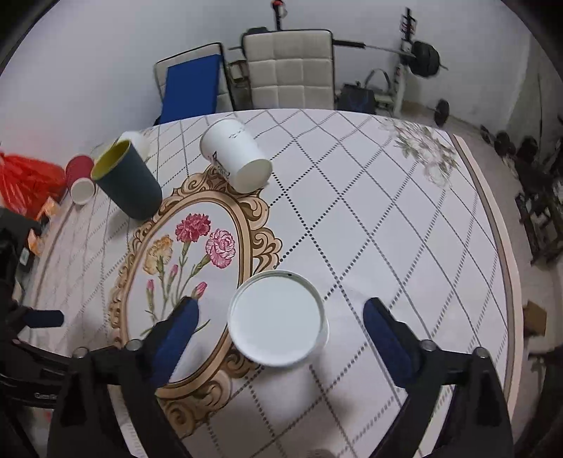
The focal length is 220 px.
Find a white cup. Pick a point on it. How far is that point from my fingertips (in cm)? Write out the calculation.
Where the fingertips would meet: pixel (282, 297), depth ≈ 12.9 cm
White cup: pixel (237, 155), depth ≈ 17.8 cm
Ahead = object depth − fingertip depth = 17.8 − 12.9 = 4.9 cm
Right of the fingertips ≈ -3.9 cm
Down from the fingertips ≈ -10.9 cm
Straight-line distance = √(ahead² + right² + down²) = √(4.9² + (-3.9)² + (-10.9)²) = 12.6 cm
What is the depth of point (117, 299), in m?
0.16
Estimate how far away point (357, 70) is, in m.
1.35
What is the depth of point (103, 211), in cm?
23.2
